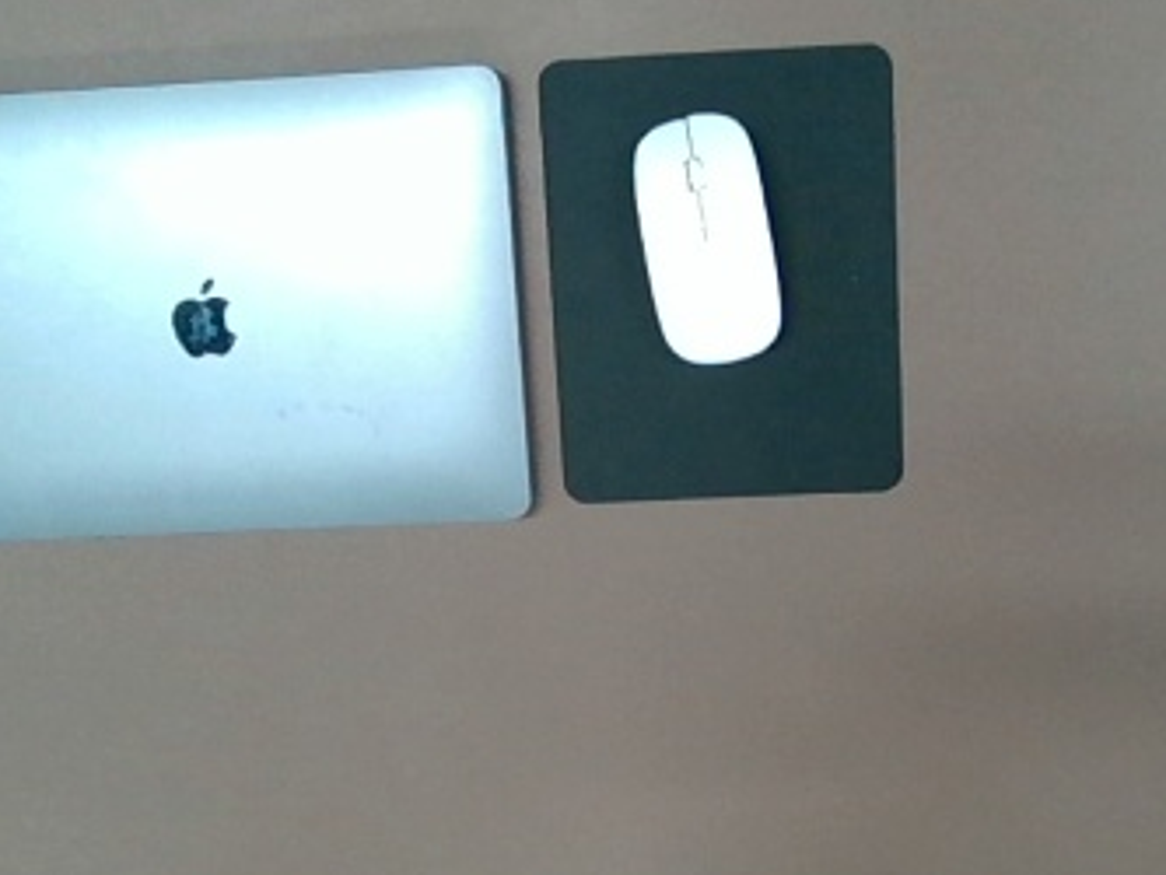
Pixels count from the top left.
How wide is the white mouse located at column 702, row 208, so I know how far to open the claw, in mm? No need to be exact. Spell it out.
fifty-six millimetres
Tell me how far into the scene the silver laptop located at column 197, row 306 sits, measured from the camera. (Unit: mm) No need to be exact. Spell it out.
six hundred forty-two millimetres
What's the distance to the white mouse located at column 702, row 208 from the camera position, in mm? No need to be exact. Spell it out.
six hundred fifteen millimetres
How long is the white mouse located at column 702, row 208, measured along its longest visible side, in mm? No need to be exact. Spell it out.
one hundred thirteen millimetres
